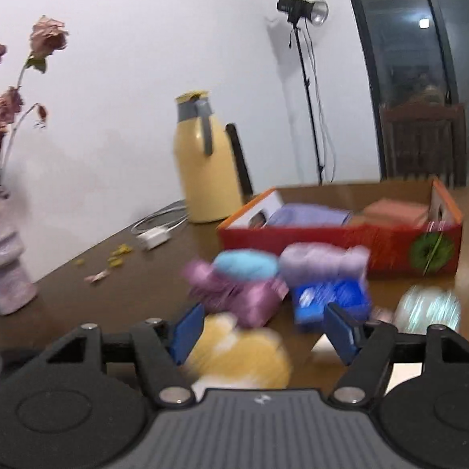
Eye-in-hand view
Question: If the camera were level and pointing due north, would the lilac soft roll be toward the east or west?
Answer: East

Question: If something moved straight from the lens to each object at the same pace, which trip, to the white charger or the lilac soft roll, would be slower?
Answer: The white charger

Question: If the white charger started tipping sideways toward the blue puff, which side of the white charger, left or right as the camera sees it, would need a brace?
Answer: Right

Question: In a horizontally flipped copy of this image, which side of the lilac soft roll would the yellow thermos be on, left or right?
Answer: Right

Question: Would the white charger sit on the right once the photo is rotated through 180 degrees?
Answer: Yes

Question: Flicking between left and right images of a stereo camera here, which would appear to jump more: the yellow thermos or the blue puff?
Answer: The blue puff

